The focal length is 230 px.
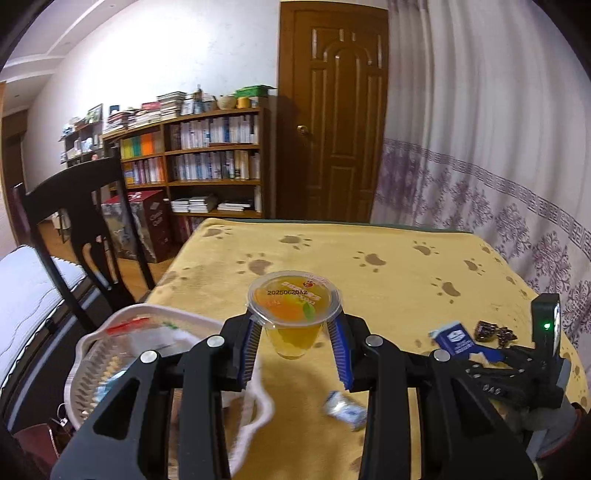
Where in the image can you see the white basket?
(107, 355)

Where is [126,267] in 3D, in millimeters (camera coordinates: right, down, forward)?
(-1420, 214, 1554)

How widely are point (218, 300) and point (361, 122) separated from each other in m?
1.639

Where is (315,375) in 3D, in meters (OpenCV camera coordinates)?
(0.025, 0.151, 0.226)

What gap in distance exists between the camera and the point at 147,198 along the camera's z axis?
4.762 feet

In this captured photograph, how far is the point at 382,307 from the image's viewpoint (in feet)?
1.053

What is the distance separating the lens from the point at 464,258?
438 millimetres

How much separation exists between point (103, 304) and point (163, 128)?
1.332m

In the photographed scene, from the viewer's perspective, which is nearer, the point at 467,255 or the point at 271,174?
the point at 467,255

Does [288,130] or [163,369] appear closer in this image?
[163,369]

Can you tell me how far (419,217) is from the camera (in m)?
1.135

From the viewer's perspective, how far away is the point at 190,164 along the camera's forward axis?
1.588 metres

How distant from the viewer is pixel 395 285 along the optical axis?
1.199 feet

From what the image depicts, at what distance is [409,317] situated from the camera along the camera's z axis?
300 millimetres

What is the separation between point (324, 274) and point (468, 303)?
279mm

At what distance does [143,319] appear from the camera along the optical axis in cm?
19.5

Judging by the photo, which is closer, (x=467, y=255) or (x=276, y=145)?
(x=467, y=255)

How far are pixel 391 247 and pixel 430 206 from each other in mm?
785

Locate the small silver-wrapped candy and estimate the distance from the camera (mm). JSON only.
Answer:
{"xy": [345, 410], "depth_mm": 176}
